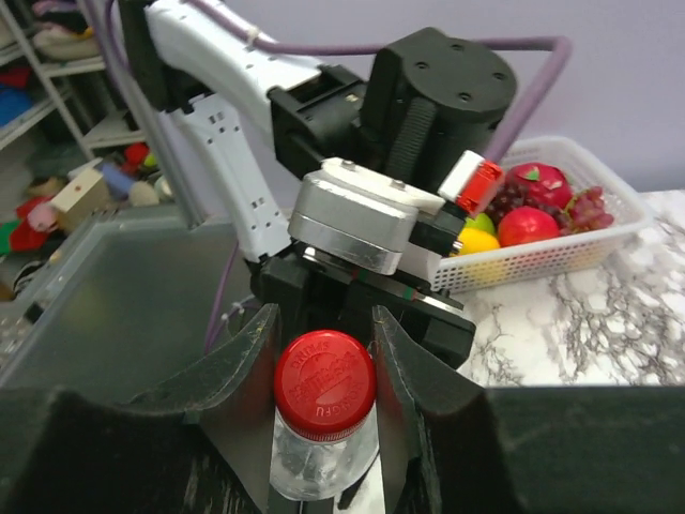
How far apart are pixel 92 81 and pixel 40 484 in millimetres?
2980

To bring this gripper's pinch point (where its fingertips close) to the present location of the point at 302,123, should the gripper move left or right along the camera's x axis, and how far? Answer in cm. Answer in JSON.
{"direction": "left", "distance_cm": 2.1}

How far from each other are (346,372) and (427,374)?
41 millimetres

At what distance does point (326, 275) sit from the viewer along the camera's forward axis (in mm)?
219

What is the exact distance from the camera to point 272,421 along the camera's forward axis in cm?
12.0

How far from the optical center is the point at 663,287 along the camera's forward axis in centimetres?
58.2

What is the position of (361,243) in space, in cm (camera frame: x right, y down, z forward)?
(0.5, -0.5, 14.5)

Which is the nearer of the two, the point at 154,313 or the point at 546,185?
the point at 546,185

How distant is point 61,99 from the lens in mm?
2195

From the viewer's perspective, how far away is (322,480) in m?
0.171

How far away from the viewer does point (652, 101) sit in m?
0.671

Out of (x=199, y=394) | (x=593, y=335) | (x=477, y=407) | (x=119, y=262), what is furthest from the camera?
(x=119, y=262)

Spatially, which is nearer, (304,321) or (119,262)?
(304,321)

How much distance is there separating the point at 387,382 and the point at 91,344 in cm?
71.0

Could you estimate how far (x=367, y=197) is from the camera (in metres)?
0.142

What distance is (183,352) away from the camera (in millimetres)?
622

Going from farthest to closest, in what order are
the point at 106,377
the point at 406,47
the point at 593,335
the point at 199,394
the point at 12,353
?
the point at 12,353
the point at 106,377
the point at 593,335
the point at 406,47
the point at 199,394

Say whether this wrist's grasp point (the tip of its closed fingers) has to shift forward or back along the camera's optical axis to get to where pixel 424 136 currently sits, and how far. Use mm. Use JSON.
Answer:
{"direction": "forward", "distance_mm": 51}

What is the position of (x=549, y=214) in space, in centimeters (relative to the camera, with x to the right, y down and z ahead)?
(29.9, -6.5, 61.1)

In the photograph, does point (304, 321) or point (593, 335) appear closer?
point (304, 321)

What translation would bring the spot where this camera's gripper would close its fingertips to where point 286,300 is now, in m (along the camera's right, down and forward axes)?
(-0.021, -0.001, 0.046)

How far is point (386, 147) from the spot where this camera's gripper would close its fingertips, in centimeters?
11.9

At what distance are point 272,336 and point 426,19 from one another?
633 millimetres

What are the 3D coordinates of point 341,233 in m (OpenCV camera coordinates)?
(-0.001, -0.009, 0.146)

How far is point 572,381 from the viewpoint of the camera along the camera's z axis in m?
0.501

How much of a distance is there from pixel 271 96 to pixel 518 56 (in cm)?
51.6

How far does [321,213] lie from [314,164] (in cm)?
13.3
